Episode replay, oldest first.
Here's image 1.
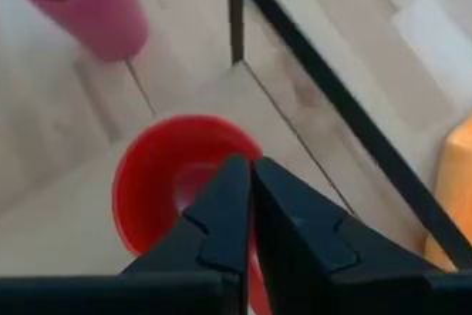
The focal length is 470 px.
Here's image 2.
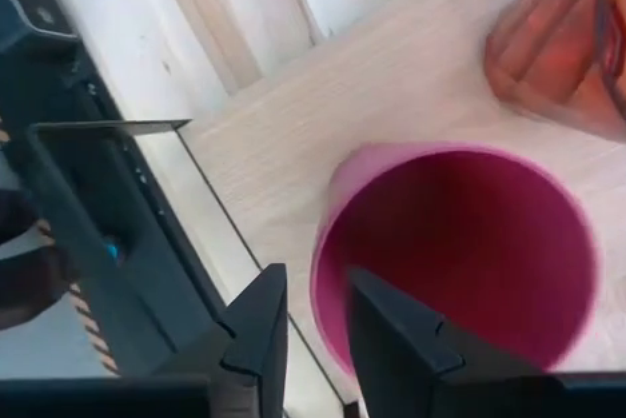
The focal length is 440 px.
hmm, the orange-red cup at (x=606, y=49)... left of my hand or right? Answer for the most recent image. right
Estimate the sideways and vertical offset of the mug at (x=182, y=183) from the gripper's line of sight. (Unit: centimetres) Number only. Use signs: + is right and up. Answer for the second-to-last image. -3.4, -11.9
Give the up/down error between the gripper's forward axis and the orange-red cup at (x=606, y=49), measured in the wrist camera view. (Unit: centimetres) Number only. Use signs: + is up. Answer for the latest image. 5.5
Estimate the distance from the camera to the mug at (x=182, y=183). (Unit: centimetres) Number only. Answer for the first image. 33.1
